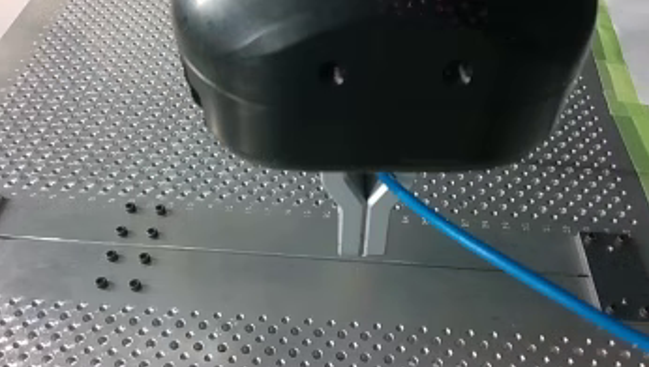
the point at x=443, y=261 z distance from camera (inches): 21.3
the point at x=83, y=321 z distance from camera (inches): 19.1
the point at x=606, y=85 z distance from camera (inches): 29.0
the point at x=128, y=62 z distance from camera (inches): 29.3
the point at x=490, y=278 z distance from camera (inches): 20.8
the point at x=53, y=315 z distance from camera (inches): 19.2
